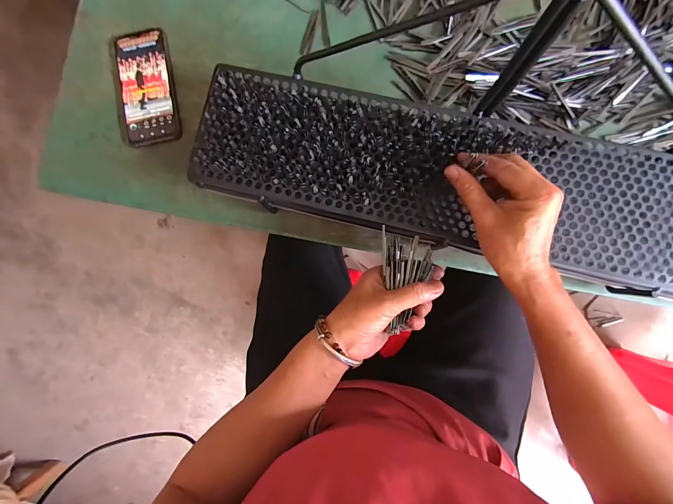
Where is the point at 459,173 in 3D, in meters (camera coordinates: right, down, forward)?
(0.114, -0.073, 0.296)

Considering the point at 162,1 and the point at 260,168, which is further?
the point at 162,1

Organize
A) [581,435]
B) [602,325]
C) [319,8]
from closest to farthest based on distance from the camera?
1. [581,435]
2. [319,8]
3. [602,325]

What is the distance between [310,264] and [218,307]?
67.1cm

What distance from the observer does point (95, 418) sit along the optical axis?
1.065 m

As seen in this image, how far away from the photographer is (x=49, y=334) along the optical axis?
1.188 metres

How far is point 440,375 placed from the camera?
423 mm

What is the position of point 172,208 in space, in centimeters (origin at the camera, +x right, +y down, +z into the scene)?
(-23.1, -6.1, 44.8)

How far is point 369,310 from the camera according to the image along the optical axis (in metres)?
0.294

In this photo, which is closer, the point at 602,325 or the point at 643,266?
the point at 643,266

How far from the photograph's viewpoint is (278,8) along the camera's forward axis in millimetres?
453

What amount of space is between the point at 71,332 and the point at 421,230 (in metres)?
1.378

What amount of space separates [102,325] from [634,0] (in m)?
1.521

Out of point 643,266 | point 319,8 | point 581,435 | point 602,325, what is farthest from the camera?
point 602,325

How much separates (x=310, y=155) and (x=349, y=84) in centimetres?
15.9

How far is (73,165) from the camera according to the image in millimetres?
454

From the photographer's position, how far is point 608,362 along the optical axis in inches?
10.44

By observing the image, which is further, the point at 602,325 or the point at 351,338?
the point at 602,325

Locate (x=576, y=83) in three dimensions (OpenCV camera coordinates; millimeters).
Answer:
(305, -215, 403)

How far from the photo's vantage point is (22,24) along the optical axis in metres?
1.179

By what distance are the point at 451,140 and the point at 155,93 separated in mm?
403

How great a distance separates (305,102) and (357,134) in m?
0.069

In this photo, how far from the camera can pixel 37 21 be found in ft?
3.988
